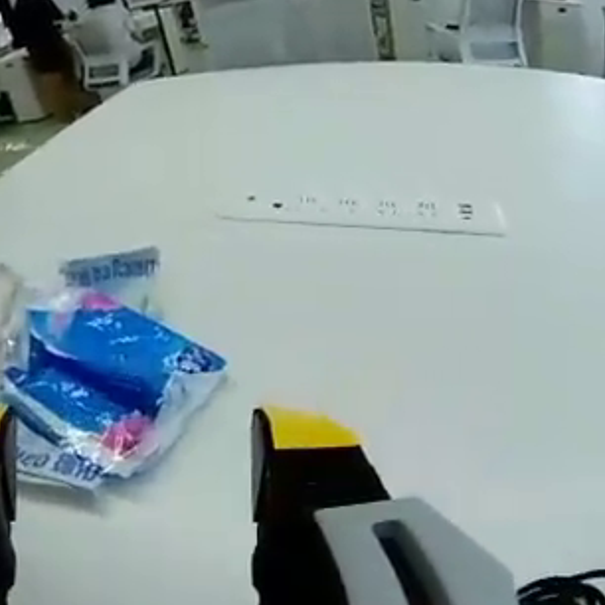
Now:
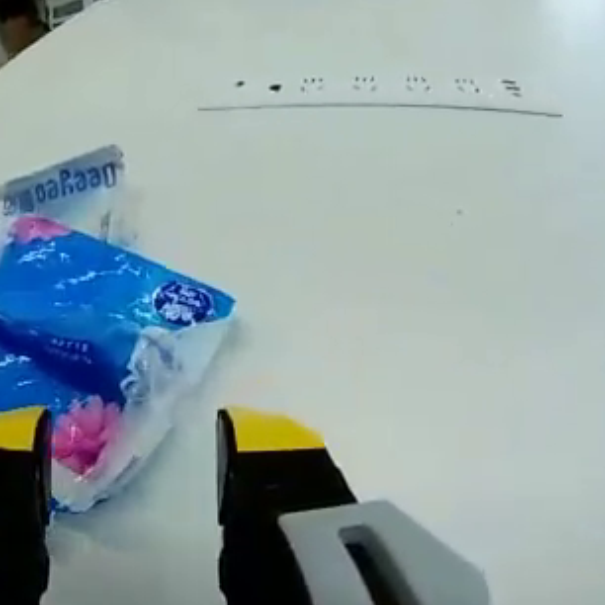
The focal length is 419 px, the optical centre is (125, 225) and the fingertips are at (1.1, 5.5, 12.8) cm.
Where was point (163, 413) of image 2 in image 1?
[178, 423]
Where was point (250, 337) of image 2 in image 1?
[235, 385]
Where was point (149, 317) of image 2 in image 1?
[173, 366]
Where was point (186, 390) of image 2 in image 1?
[193, 411]
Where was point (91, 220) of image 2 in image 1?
[135, 299]
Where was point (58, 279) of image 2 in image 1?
[112, 338]
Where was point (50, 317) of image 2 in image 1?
[110, 361]
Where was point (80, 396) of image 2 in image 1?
[125, 409]
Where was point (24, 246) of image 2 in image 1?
[90, 313]
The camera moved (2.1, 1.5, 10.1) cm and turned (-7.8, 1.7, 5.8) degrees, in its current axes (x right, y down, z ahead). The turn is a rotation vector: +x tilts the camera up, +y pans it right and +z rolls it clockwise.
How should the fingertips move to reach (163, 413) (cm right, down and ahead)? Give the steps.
Same point in image 1: (178, 423)
Lens distortion: too large to triangulate
Depth ≈ 13.2 cm
Right of the camera ≈ 1.3 cm
Down from the camera ≈ 6.4 cm
From the fingertips = (right, down, depth) - fingertips = (1.3, 6.4, 13.2) - (1.1, 5.5, 12.8) = (0.2, 0.9, 0.4) cm
If I closed now, would that point be between the fingertips? yes
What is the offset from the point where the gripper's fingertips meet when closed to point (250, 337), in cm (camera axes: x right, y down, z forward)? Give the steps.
Same point in image 1: (235, 385)
Lens distortion: too large to triangulate
Depth ≈ 16.2 cm
Right of the camera ≈ 5.1 cm
Down from the camera ≈ 4.6 cm
From the fingertips = (right, down, depth) - fingertips = (5.1, 4.6, 16.2) - (1.1, 5.5, 12.8) = (4.0, -0.9, 3.4) cm
If I closed now, would that point be between the fingertips? no
